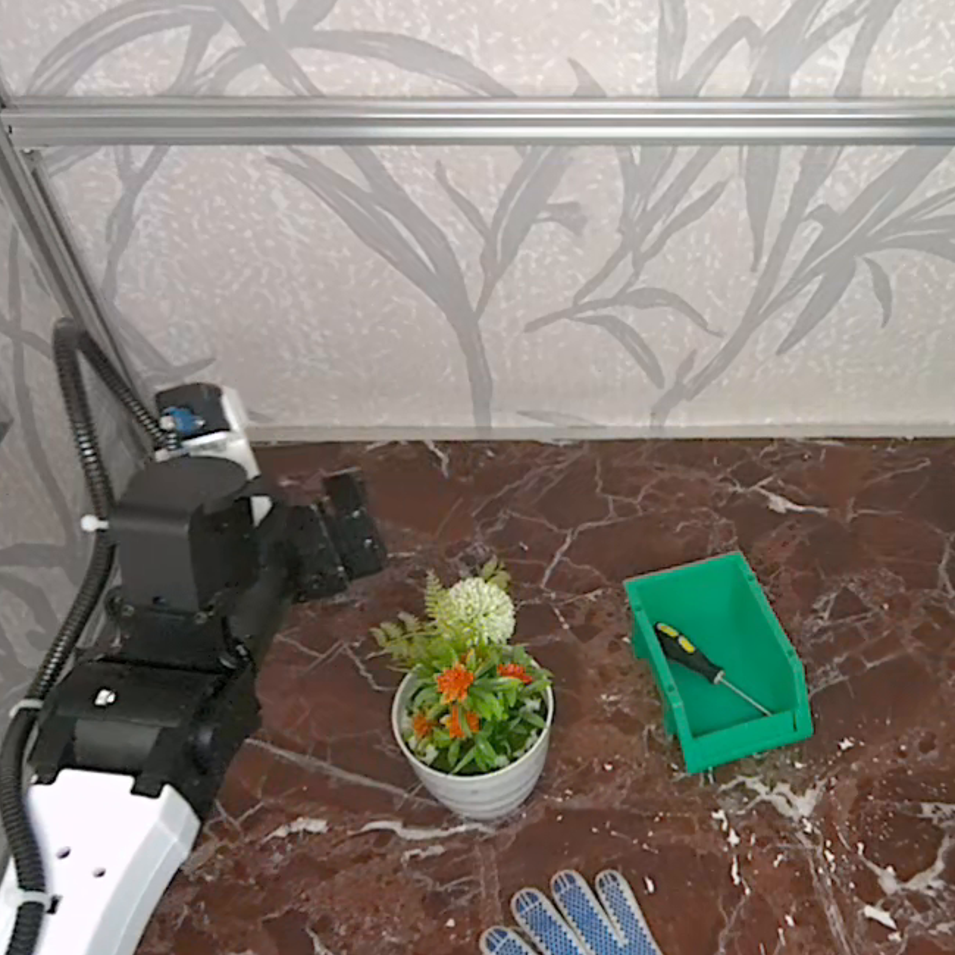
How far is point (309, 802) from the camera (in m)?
0.956
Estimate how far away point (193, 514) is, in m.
0.514
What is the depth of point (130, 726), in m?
0.494
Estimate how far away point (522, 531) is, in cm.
115.0
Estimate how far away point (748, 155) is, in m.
1.016
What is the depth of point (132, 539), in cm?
51.2
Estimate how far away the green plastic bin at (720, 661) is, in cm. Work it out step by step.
Edge pixels: (672, 566), (767, 756)
Real size ≈ 20.0 cm
Size in the image = sqrt((767 - 672)^2 + (756 - 566)^2) = 212 px
Focal length ≈ 1080 px
Distance from the camera = focal length * real size / size in the image = 1080 * 20.0 / 212 = 101.9 cm
